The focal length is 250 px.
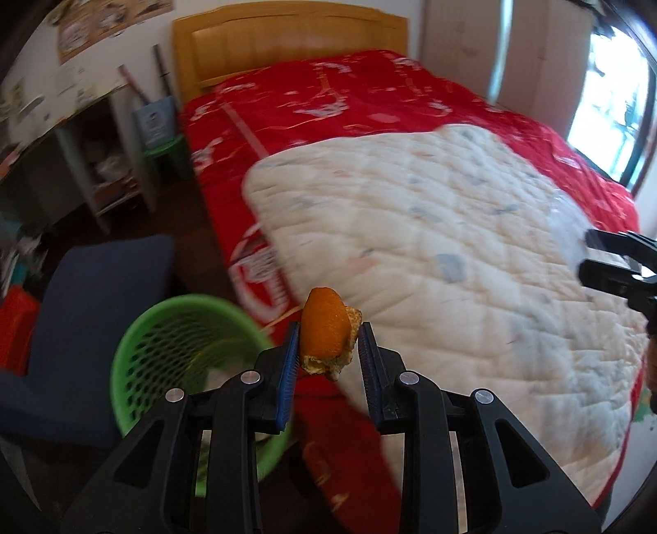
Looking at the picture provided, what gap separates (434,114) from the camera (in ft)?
2.519

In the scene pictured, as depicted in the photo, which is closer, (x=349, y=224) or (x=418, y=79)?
(x=349, y=224)

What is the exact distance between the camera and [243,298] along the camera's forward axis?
13.85 inches

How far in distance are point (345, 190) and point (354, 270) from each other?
147 mm

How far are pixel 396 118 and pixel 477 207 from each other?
0.457 m

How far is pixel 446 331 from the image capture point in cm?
20.3

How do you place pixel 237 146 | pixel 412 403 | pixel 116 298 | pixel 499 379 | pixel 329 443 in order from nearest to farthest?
1. pixel 412 403
2. pixel 499 379
3. pixel 329 443
4. pixel 116 298
5. pixel 237 146

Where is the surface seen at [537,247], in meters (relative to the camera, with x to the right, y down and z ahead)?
(0.333, -0.029, 0.306)

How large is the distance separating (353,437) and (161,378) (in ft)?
1.112

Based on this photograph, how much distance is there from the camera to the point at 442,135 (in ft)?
1.790

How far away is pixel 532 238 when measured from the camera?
1.049ft

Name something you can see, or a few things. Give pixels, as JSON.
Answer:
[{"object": "green mesh basket", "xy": [171, 341]}]

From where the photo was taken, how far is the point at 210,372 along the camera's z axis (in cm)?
44.5

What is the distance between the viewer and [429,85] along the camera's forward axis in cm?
115.8

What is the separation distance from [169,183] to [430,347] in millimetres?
1717

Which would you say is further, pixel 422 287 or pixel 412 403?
pixel 422 287

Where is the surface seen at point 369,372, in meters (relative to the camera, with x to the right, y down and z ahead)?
(0.014, 0.037, 0.082)

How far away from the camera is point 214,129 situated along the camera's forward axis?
753mm
